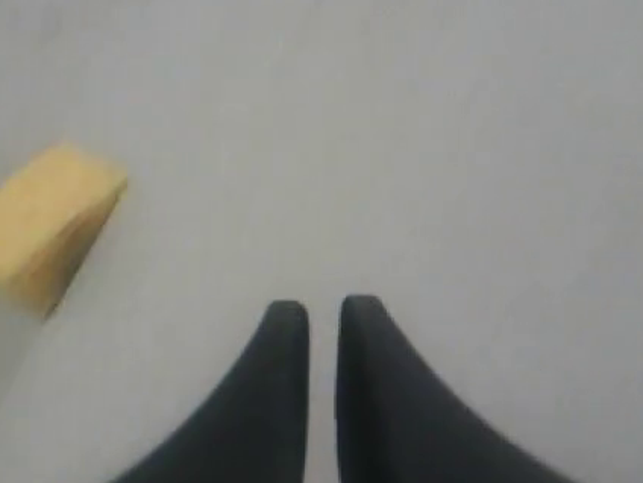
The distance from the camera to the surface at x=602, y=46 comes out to 303 mm.
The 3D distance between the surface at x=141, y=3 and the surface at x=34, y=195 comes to 106 mm.
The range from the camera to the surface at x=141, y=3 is 324 mm.
